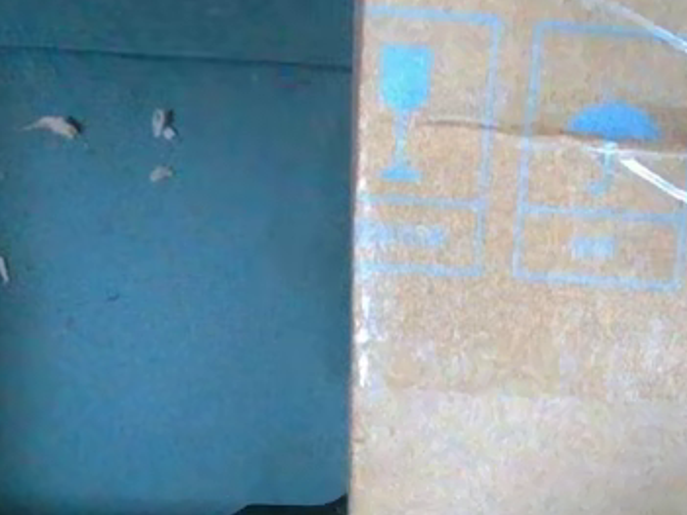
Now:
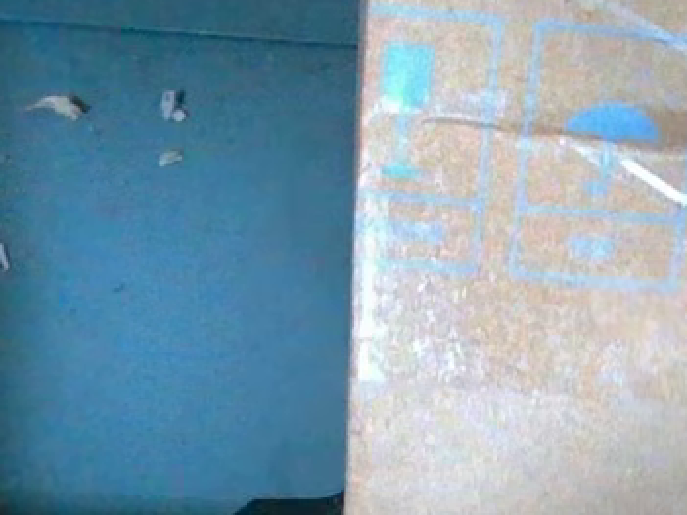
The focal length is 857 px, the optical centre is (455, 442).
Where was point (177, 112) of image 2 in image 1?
[166, 130]
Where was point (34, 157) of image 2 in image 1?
[32, 175]
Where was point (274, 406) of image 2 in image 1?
[263, 409]
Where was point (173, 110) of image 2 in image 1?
[162, 129]
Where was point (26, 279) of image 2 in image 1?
[25, 290]
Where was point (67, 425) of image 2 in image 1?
[65, 430]
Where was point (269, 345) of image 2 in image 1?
[257, 351]
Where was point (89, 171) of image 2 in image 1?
[84, 187]
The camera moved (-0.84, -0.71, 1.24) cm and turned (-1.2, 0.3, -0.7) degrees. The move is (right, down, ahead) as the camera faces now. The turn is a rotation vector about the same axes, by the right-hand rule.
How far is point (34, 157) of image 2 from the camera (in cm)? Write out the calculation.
Match in image 1: (32, 175)
Lens distortion: small
Corrected for the turn = (32, 175) rotated by (1.2, -0.3, 0.7) degrees = (27, 149)
Shift in y = 149 - 157 = -8 px, too small to triangulate
Depth ≈ 27.2 cm
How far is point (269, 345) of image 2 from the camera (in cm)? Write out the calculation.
Match in image 1: (257, 351)
Lens distortion: small
Corrected for the turn = (257, 351) rotated by (1.2, -0.3, 0.7) degrees = (253, 330)
Shift in x = 253 - 269 = -16 px
Pixels from centre = 253 - 455 = -202 px
Depth = (focal length · move right - pixels from centre · move ahead) / shift = (857 · (-0.84) - (-202) · 1.24) / (-16) = (-719.88 - (-250.48)) / (-16) = -469.4 / (-16) = 29.3 cm
